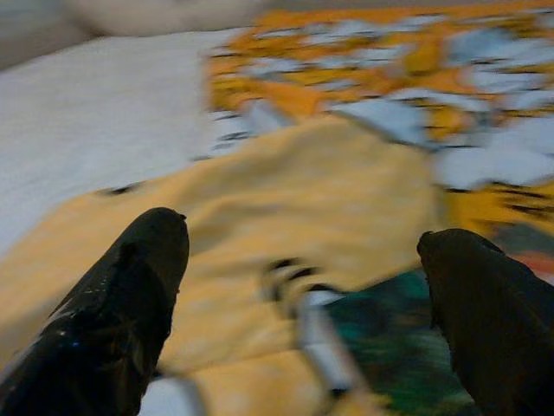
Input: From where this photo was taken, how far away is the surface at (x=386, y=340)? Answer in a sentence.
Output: It's roughly 21.2 cm from the lens.
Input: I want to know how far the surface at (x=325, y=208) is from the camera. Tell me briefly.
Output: Somewhere near 28.0 cm.
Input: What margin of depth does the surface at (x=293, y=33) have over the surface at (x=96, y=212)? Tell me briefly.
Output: 69.4 cm farther.
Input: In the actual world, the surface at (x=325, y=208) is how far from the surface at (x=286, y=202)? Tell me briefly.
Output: approx 3.1 cm
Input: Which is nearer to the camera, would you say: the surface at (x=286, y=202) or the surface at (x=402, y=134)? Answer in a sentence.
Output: It looks like the surface at (x=286, y=202) is nearer.
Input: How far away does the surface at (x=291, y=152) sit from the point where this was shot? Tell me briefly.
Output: Roughly 31.1 cm from the viewpoint.
